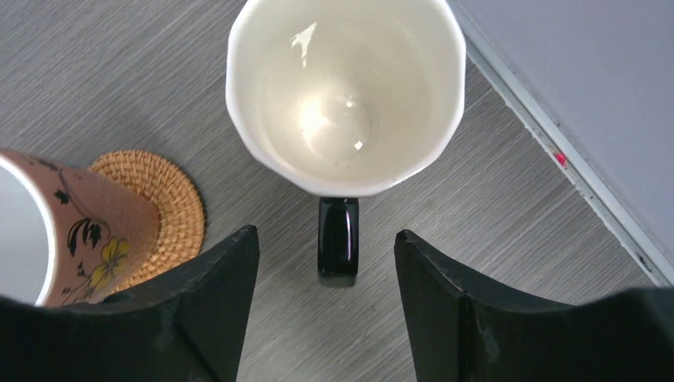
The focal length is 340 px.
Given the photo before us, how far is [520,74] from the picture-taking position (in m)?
0.236

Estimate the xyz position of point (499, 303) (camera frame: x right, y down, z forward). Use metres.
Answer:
(0.035, 0.022, 0.071)

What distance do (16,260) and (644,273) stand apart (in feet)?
1.179

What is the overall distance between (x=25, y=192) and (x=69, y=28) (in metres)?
0.175

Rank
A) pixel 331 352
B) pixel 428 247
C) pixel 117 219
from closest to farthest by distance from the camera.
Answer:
pixel 428 247 < pixel 117 219 < pixel 331 352

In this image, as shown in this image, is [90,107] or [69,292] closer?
[69,292]

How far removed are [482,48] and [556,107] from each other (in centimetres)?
6.6

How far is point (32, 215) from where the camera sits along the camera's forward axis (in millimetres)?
132

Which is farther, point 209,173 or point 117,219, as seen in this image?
point 209,173

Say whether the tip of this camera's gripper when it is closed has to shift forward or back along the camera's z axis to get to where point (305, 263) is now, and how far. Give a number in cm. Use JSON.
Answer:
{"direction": "forward", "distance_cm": 8.3}

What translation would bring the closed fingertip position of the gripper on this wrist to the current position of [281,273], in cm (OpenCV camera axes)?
(-3.2, 3.5, 8.3)

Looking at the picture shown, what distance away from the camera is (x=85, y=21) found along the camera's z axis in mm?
236

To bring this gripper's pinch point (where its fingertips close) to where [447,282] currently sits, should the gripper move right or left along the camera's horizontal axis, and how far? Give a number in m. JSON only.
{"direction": "right", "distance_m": 0.032}

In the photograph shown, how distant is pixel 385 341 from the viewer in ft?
0.761

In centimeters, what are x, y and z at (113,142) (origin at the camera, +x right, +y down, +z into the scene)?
(-15.1, -3.6, 23.4)

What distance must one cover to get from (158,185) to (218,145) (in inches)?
1.87

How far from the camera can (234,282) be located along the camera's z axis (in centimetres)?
11.6

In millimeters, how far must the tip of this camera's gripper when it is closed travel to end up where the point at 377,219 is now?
91

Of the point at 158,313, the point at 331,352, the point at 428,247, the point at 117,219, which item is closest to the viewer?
the point at 158,313

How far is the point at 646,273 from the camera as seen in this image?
0.234 m

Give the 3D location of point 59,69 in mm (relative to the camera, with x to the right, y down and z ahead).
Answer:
(-189, -87, 235)

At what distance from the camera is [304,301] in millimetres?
232

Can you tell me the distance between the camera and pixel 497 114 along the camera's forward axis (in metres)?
0.234

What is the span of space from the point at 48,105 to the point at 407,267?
10.36 inches

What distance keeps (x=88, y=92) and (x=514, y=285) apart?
0.321m

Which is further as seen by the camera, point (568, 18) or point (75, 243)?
point (568, 18)

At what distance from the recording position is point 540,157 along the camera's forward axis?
0.234 meters
